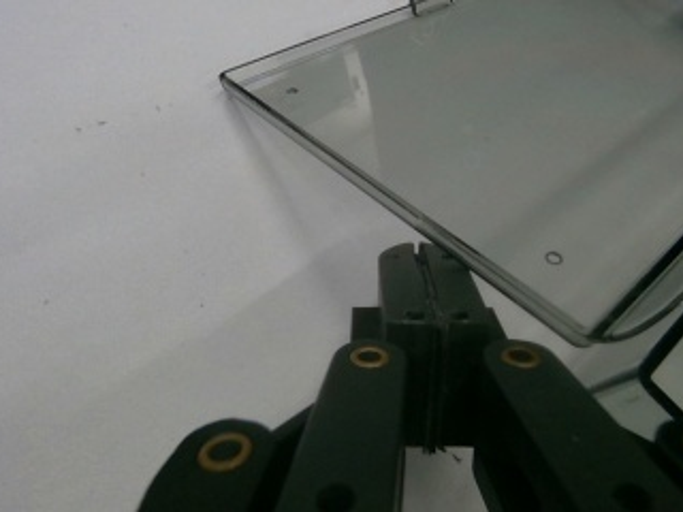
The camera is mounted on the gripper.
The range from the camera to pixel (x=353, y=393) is 6.2 cm.
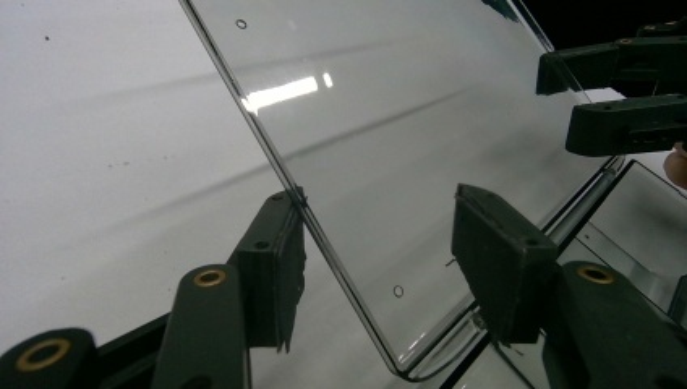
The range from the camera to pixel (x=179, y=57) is 20.3 cm.
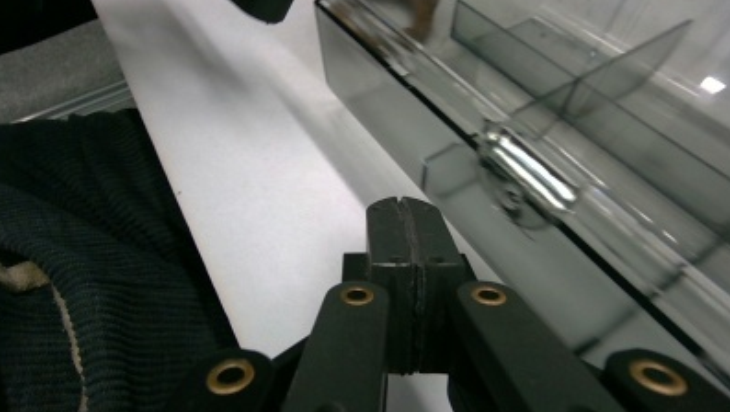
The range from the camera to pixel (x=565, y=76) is 16.7 cm.
